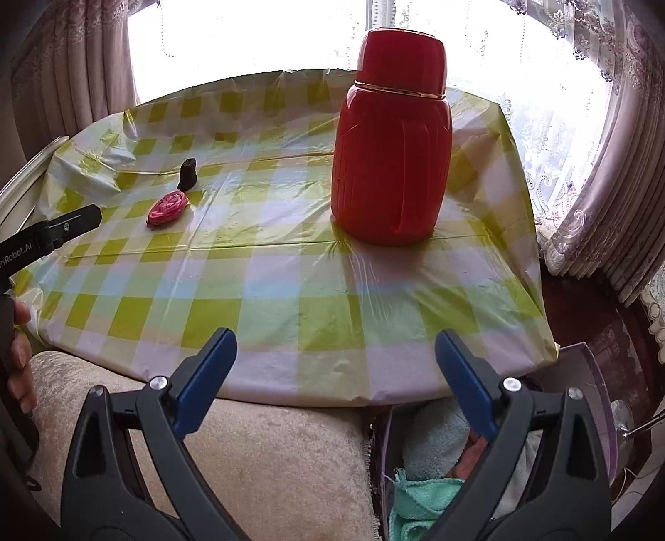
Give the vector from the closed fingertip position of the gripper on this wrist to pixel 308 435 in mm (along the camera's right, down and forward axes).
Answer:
(-21, 87, 18)

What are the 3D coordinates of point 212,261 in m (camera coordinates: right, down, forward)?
(-0.143, 0.003, 0.271)

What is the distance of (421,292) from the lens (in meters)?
0.244

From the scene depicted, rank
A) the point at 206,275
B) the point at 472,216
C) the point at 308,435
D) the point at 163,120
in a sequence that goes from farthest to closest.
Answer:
the point at 163,120 > the point at 472,216 > the point at 206,275 > the point at 308,435

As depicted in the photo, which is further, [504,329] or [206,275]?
[206,275]

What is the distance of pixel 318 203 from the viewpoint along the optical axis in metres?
0.349

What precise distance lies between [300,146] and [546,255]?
123.5 cm

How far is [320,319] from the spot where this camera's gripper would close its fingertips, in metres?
0.097

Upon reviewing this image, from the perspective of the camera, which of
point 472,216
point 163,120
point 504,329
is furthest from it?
point 163,120

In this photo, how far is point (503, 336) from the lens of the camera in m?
0.204

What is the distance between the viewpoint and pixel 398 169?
0.714ft

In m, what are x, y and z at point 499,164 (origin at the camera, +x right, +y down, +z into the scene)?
(0.220, -0.127, 0.277)

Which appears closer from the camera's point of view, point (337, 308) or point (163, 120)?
point (337, 308)

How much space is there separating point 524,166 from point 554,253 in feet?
1.581

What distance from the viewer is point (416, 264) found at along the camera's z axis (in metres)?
0.270

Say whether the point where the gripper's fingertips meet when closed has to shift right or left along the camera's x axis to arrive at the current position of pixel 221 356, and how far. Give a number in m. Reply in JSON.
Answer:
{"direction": "left", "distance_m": 0.049}

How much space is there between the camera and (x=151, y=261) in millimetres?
271

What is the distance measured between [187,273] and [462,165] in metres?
0.401

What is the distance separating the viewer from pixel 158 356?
0.186m

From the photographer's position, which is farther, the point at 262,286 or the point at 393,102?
the point at 262,286

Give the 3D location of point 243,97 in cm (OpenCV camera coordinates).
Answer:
(-22.5, -39.0, 50.1)

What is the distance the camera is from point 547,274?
1054 millimetres

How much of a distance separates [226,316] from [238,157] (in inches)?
14.82

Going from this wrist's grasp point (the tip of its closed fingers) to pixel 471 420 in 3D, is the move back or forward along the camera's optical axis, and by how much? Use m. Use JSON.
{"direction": "back", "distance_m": 0.062}

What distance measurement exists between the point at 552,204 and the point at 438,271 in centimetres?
115.5

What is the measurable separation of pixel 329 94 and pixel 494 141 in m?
0.392

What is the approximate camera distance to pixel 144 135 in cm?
46.8
